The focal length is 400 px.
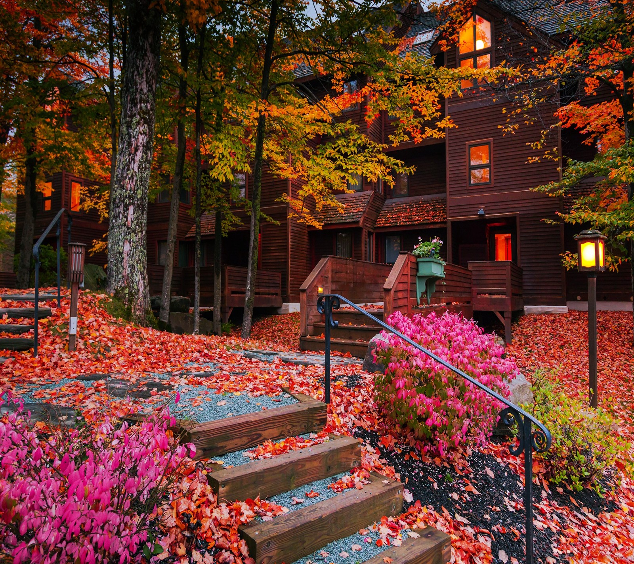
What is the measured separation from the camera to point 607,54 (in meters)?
11.5

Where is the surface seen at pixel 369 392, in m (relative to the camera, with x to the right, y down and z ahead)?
(0.67, 1.39, 5.11)

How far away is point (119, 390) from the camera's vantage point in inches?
168

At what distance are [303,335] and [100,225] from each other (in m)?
19.2

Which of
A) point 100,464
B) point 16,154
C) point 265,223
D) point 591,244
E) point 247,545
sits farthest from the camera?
point 265,223

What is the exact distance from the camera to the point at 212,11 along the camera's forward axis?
8562mm

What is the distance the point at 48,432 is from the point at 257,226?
8401 mm

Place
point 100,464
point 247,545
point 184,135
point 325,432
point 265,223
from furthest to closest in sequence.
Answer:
point 265,223 → point 184,135 → point 325,432 → point 247,545 → point 100,464

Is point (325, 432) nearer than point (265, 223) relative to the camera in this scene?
Yes

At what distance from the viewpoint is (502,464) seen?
4.42 meters

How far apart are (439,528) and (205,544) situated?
1.93 metres

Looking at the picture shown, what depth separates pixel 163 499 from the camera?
7.77ft

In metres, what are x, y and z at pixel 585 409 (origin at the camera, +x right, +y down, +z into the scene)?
(4.21, 1.99, 6.35)

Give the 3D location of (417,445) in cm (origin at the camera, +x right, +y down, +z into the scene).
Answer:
(102, 165, 409)

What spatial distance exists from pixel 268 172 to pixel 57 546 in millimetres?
18489

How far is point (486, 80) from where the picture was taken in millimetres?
11594

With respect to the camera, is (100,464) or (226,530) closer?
(100,464)

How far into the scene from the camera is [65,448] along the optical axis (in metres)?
2.05

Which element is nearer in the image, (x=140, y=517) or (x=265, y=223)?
(x=140, y=517)

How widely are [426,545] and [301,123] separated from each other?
1112 cm

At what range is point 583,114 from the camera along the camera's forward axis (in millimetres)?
13906

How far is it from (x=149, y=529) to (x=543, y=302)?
16204 mm

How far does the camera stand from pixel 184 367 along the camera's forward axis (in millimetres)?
5641
